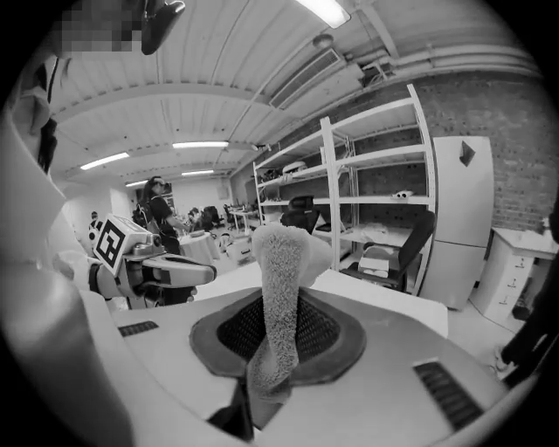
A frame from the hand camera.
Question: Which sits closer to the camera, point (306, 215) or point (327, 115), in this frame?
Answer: That's point (306, 215).

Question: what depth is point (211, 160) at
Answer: 4.34 meters or so.

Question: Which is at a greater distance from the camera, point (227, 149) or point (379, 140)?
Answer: That would be point (227, 149).

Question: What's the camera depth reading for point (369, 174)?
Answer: 1.58 meters.

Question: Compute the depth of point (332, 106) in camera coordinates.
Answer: 1.63 meters.

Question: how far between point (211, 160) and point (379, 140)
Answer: They're about 5.07 meters apart.

